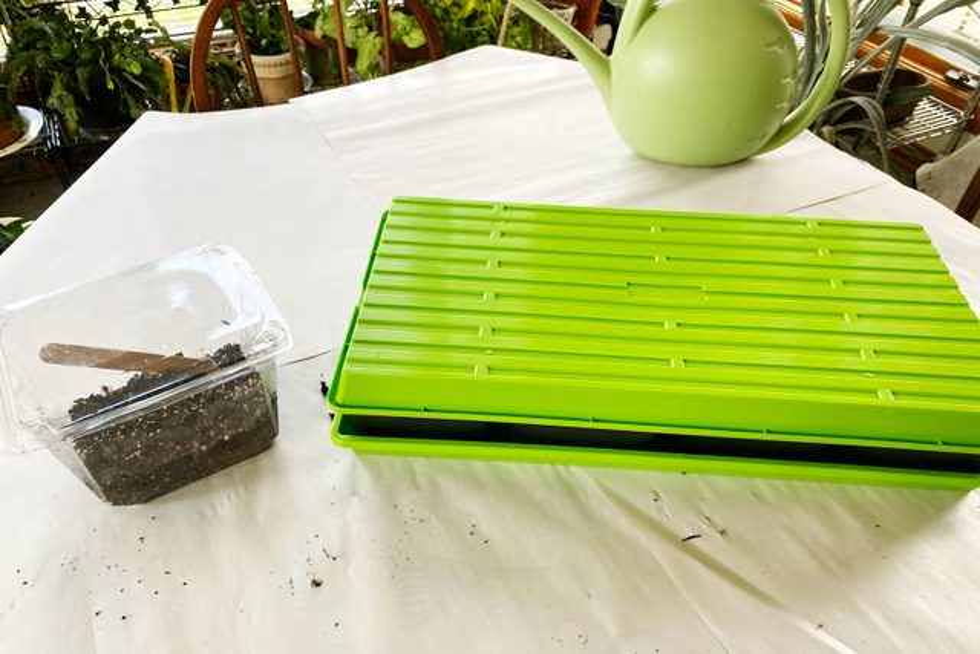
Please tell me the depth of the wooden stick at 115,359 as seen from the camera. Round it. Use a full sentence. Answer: The depth of the wooden stick at 115,359 is 22in.
